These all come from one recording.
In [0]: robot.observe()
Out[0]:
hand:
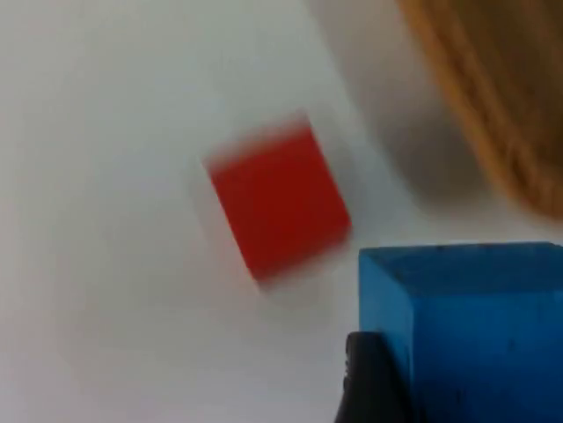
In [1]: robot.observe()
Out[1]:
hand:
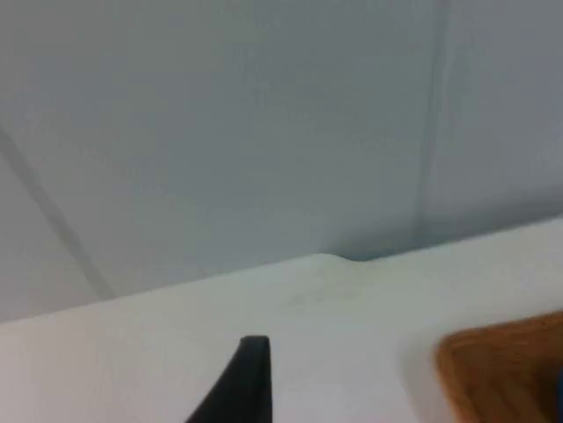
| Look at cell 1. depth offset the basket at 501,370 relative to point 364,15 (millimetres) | 79 |
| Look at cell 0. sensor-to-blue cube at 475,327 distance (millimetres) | 92 |
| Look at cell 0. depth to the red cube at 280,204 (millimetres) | 216 |
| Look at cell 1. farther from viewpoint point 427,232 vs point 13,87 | point 427,232 |
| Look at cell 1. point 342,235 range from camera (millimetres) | 681 |
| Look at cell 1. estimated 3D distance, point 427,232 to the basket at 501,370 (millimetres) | 215 |
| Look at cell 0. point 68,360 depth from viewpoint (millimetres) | 263 |
